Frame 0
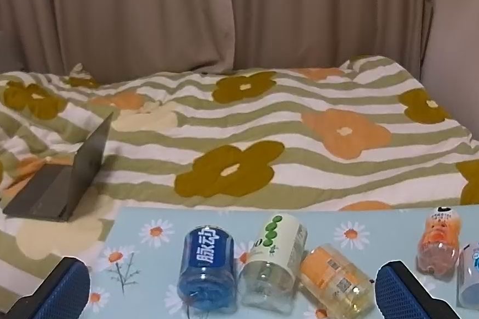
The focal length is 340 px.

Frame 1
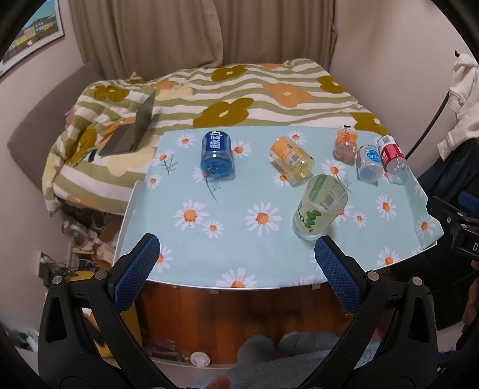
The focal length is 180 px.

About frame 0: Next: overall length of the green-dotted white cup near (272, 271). close to 12 centimeters
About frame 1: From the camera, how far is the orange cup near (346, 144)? Its depth is about 36 centimeters.
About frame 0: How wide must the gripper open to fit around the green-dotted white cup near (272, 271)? 6 centimeters or so.
